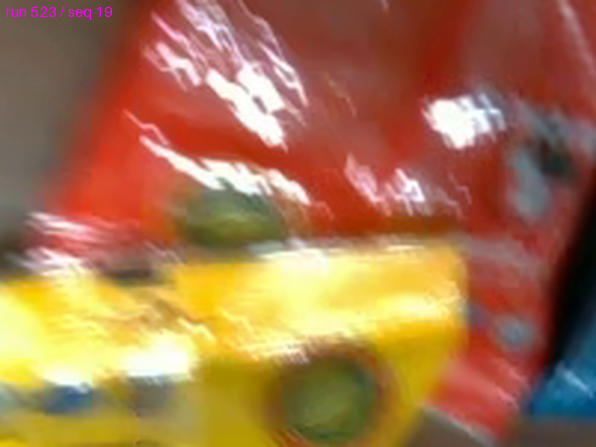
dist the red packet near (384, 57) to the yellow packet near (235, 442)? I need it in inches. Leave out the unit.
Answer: 3.2
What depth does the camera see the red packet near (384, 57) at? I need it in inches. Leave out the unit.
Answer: 7.1
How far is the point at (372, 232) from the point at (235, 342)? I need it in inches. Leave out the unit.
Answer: 1.4
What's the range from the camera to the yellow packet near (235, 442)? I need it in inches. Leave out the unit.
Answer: 7.6
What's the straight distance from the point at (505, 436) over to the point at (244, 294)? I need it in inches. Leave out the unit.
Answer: 3.6
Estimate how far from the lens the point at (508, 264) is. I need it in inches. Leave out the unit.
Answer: 7.9
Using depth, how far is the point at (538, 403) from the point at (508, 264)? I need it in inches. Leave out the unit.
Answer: 1.7
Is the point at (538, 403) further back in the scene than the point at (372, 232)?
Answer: yes
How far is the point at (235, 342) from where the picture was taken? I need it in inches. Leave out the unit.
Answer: 7.6
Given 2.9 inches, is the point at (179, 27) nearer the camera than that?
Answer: no
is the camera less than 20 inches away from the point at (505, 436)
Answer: yes
